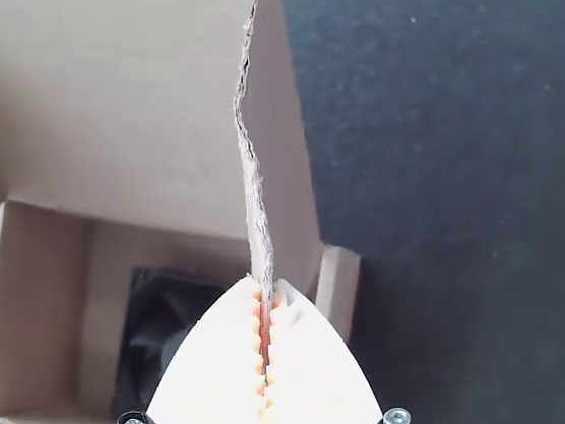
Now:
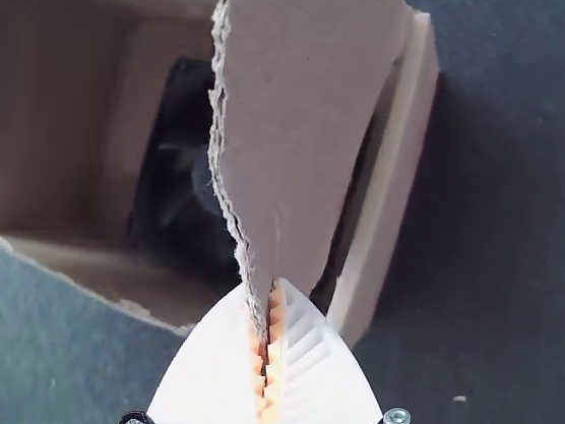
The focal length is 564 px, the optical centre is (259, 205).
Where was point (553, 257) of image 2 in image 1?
[462, 414]
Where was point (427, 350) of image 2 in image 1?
out of view
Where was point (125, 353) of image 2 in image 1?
out of view
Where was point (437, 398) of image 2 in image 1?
out of view
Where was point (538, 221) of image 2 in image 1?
[450, 386]
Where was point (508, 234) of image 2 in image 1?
[423, 398]
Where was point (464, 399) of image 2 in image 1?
out of view
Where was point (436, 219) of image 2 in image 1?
hidden
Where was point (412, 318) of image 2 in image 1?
out of view
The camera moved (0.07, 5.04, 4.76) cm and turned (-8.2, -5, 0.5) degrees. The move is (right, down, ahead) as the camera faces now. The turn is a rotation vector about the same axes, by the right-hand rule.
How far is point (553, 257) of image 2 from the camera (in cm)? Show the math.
In image 1: (462, 414)
Lens distortion: too large to triangulate
Depth ≈ 22.1 cm
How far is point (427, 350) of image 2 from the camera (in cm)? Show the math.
In image 1: out of view, so can't triangulate
Depth ≈ 24.3 cm
